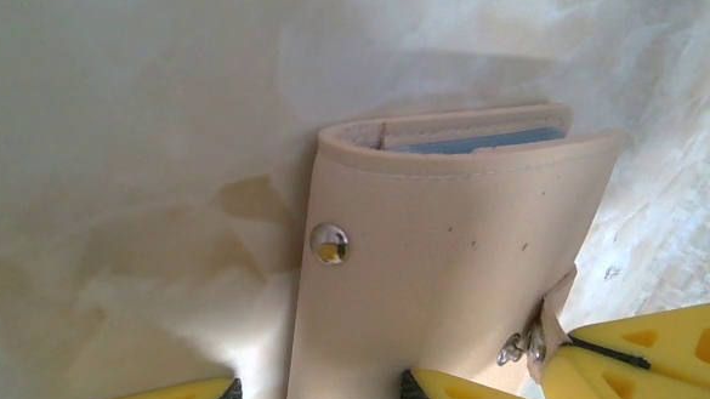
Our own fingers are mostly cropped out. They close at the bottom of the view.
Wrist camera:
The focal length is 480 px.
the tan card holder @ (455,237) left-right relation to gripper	right
